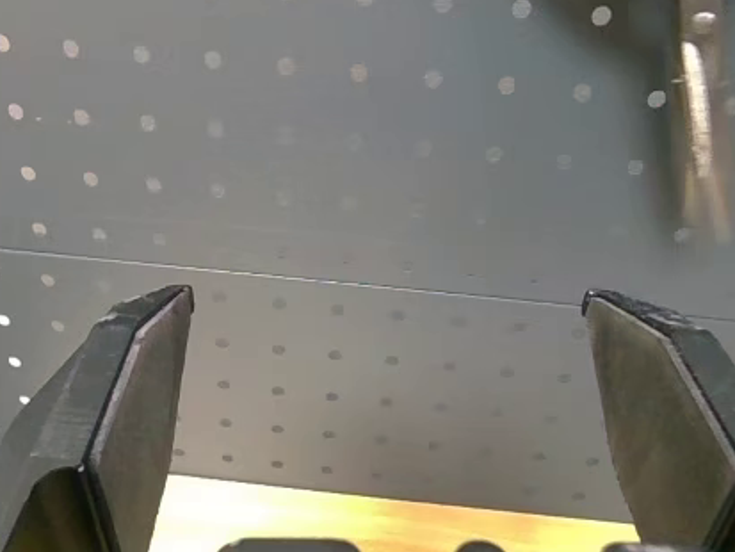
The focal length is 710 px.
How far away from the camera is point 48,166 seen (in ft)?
0.82

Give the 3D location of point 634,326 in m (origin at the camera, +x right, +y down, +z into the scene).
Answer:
(0.038, 0.007, 0.103)

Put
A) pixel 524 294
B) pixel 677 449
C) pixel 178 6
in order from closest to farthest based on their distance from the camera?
pixel 677 449, pixel 178 6, pixel 524 294

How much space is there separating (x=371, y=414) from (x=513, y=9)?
17.2 centimetres

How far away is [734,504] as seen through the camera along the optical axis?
0.08m

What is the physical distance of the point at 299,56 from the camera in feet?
0.74

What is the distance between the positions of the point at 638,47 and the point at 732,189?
0.06 m

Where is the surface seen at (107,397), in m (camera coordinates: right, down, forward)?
(-0.034, 0.016, 0.089)

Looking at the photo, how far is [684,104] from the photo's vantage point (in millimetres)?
214

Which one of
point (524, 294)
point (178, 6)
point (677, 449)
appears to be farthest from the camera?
point (524, 294)

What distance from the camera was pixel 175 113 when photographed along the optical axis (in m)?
0.24

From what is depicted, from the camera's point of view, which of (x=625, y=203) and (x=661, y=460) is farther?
(x=625, y=203)

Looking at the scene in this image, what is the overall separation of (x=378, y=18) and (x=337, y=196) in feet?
0.21

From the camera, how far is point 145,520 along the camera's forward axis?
0.10 m

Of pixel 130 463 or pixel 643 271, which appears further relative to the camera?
pixel 643 271

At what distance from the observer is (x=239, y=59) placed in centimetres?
22.7

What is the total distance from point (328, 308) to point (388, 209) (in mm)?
49

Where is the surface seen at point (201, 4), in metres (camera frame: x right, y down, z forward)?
(-0.052, -0.085, 0.218)

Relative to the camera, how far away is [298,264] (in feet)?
0.88

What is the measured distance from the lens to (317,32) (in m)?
0.22

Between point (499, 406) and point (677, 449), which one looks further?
point (499, 406)

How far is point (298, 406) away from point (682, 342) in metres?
0.23

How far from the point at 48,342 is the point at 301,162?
0.455ft
